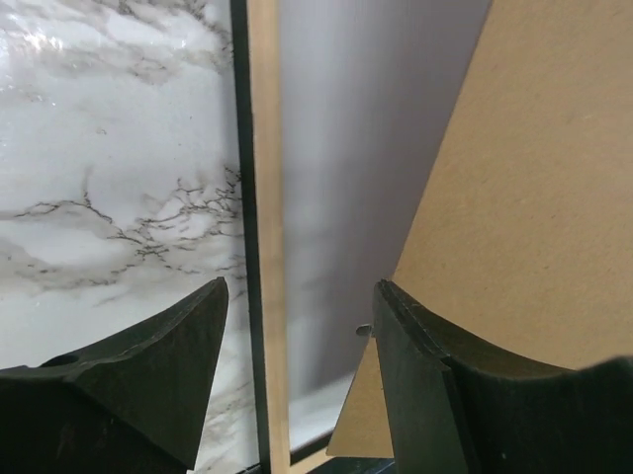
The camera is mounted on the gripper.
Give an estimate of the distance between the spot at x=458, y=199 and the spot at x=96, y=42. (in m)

0.160 m

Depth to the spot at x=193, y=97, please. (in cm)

18.4 cm

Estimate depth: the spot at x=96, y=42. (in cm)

15.7 cm

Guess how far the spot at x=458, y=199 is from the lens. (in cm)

15.2 cm

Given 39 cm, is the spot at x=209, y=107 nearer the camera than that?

yes

